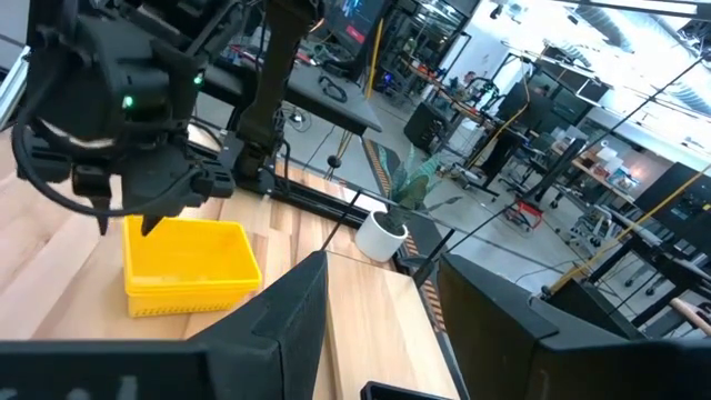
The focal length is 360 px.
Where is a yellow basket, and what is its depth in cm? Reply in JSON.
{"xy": [191, 268], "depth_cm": 50.0}
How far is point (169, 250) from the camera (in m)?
0.475
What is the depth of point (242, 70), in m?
1.033
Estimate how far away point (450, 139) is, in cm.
485.2
